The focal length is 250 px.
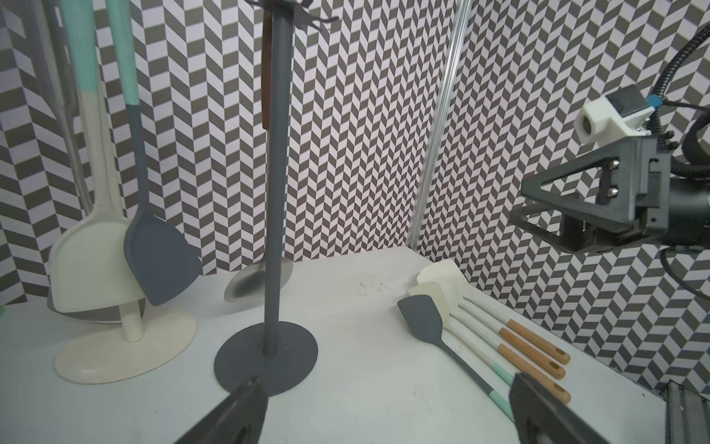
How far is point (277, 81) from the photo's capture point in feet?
0.809

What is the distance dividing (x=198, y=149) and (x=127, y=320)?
300 mm

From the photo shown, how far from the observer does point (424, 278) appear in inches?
23.64

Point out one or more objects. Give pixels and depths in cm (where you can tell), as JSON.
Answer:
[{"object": "loose grey spatula", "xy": [422, 318], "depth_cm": 48.3}, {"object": "ladle", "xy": [257, 281]}, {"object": "cream spatulas", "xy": [444, 281], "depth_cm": 61.5}]

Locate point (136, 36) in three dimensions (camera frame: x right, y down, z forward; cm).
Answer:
(-37.1, -29.2, 38.8)

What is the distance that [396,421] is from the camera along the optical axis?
0.325 meters

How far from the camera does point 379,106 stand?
0.687 metres

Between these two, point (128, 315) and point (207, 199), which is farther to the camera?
point (207, 199)

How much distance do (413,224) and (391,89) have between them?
16.88 inches

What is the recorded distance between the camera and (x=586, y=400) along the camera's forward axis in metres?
0.402

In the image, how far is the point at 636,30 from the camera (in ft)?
1.567

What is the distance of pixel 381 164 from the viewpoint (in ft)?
2.493

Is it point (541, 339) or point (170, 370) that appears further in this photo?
point (541, 339)

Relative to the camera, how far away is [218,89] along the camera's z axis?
46.7cm

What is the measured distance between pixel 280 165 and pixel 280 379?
27.3 cm

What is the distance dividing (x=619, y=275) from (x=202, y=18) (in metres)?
0.916

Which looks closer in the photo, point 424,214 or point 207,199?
point 207,199

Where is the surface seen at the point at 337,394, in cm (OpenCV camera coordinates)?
(-5.2, 20.6, 34.6)
